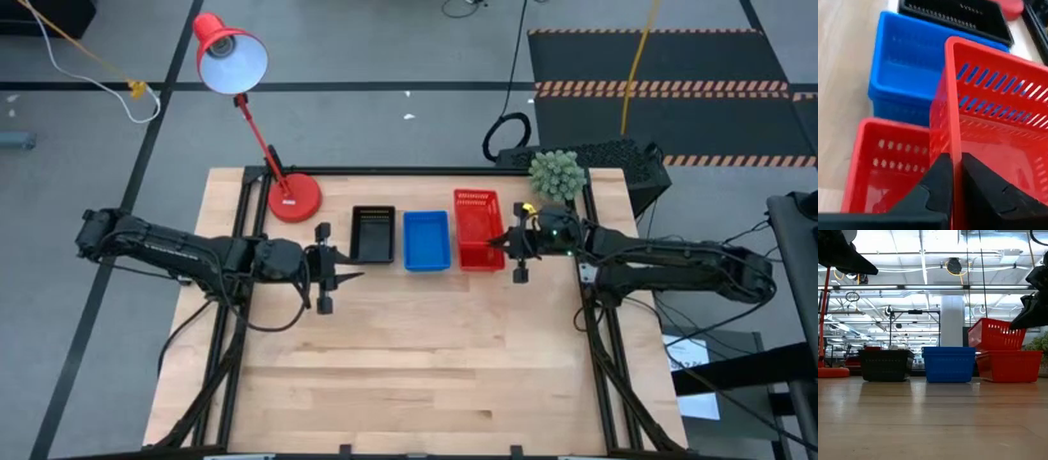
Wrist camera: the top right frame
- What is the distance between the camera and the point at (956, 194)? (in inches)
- Around 3.5 inches
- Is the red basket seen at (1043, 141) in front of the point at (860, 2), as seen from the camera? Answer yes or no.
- Yes
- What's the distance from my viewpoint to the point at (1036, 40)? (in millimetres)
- Around 497 millimetres
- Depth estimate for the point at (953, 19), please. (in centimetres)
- Around 39.7 centimetres
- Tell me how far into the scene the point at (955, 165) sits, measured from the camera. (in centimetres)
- Around 9.4 centimetres
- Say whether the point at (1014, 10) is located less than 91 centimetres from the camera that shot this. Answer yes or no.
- Yes
